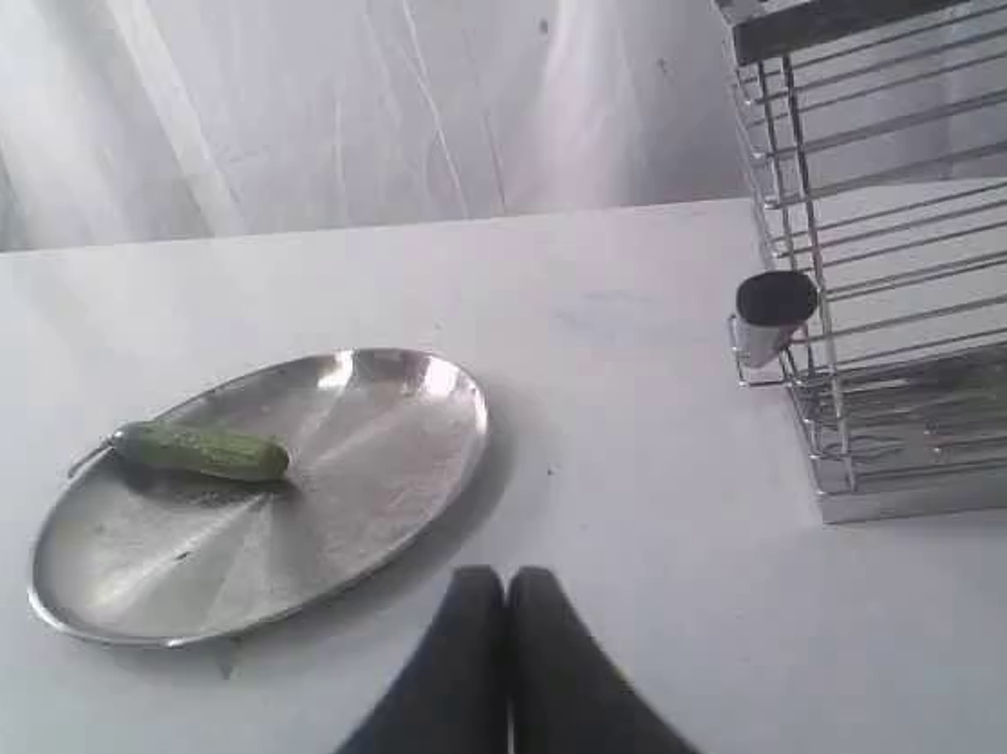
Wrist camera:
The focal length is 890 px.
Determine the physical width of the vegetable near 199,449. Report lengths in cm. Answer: 2.9 cm
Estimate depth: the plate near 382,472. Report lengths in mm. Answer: 511 mm
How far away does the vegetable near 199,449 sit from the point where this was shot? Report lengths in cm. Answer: 54.4 cm
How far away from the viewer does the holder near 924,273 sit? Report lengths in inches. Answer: 23.0 in
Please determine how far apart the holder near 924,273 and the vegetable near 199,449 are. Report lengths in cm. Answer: 47.5 cm
